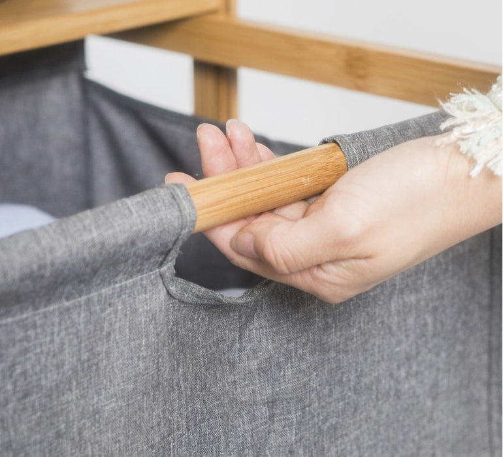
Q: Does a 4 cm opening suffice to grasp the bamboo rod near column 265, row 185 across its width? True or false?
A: true
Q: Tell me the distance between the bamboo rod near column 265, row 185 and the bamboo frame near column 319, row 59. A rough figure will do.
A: Approximately 36 cm.
